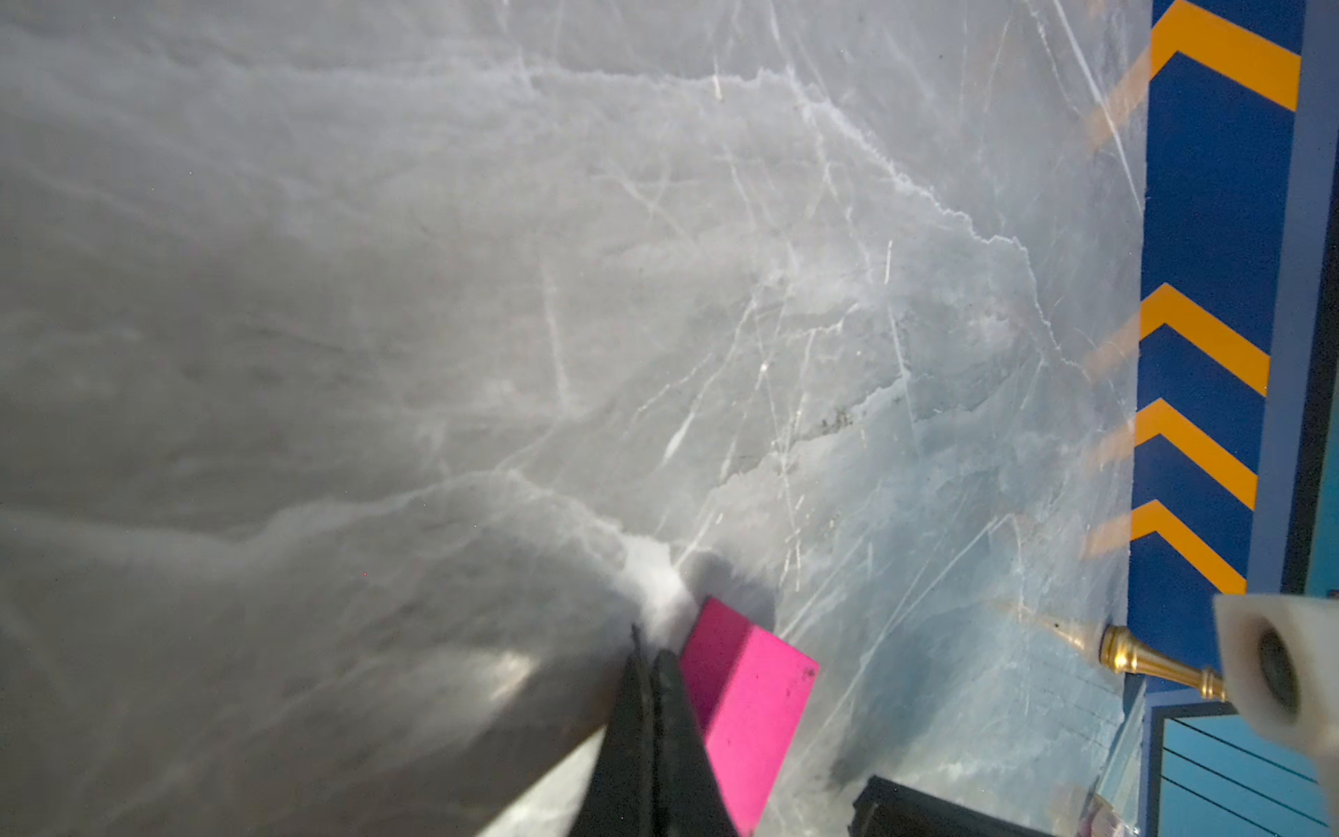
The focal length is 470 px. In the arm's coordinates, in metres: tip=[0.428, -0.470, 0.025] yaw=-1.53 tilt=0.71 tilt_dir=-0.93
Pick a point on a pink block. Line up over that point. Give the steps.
Pink block: at (747, 695)
Where the gripper would land: (641, 663)
Gap right in the image ≈ 0.018 m
Gap up in the image ≈ -0.007 m
Image right, in the arm's axes = (cos(yaw), sin(yaw)) = (cos(-1.53), sin(-1.53)) = (0.041, -0.999)
Image up, in the arm's axes = (-sin(yaw), cos(yaw)) = (0.999, 0.041)
Move = gap right · image right + gap up · image up = 0.018 · (0.041, -0.999) + (-0.007) · (0.999, 0.041) = (-0.006, -0.018) m
Target = tip + move = (0.428, -0.470) + (-0.006, -0.018) = (0.422, -0.488) m
Length of the move = √((-0.006)² + (-0.018)²) = 0.019 m
Lined up before the move (within 0.02 m)? 0.019 < 0.02, so yes
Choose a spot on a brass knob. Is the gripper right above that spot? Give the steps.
Brass knob: at (1130, 656)
Where the gripper would land: (641, 663)
Gap right in the image ≈ 0.383 m
Gap up in the image ≈ -0.127 m
Image right, in the arm's axes = (cos(yaw), sin(yaw)) = (cos(-1.53), sin(-1.53)) = (0.041, -0.999)
Image up, in the arm's axes = (-sin(yaw), cos(yaw)) = (0.999, 0.041)
Move = gap right · image right + gap up · image up = 0.383 · (0.041, -0.999) + (-0.127) · (0.999, 0.041) = (-0.111, -0.388) m
Target = tip + move = (0.428, -0.470) + (-0.111, -0.388) = (0.317, -0.858) m
Length of the move = √((-0.111)² + (-0.388)²) = 0.404 m
Lined up (within 0.02 m)? 0.404 ≥ 0.02, so no
